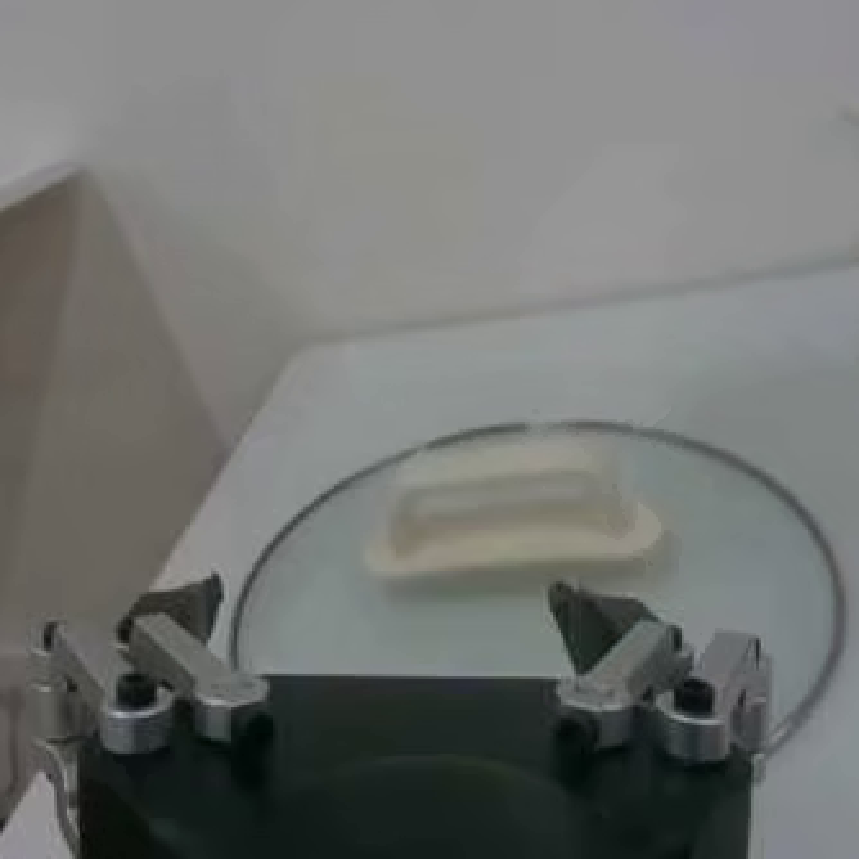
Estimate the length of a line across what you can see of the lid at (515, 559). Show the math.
Real size ~ 28.6 cm
Opposite edges: (289, 526), (844, 607)
Size in the image = sqrt((844 - 289)**2 + (607 - 526)**2) = 561 px
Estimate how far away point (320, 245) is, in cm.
73.1
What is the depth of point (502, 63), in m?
0.64
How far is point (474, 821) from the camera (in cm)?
12.7
